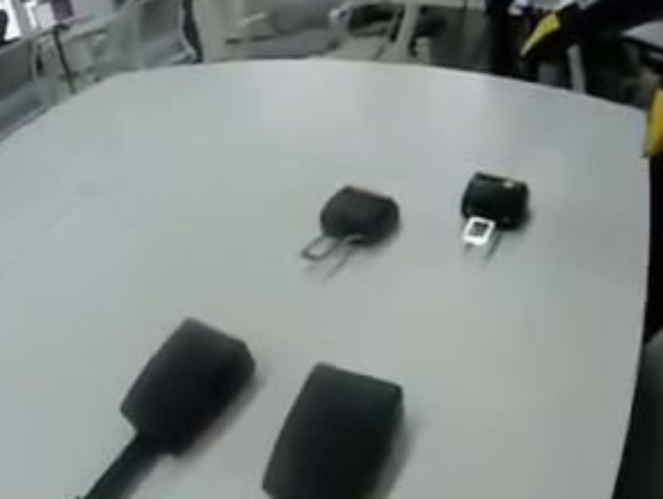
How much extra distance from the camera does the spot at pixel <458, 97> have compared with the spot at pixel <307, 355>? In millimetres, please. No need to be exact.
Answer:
Approx. 329 mm
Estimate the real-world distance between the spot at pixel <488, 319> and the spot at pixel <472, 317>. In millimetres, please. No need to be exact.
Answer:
Approx. 11 mm
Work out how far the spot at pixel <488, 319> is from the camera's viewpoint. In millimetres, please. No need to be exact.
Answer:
Approx. 301 mm
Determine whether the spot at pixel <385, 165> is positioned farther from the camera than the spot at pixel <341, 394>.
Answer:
Yep
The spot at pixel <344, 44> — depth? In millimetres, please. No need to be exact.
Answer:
Approx. 2279 mm
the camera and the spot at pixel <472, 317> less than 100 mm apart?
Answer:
Nope
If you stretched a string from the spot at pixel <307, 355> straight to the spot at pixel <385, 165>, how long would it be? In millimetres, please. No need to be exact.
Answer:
Approx. 246 mm
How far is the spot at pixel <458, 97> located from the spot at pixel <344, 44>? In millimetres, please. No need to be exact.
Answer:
Approx. 1854 mm
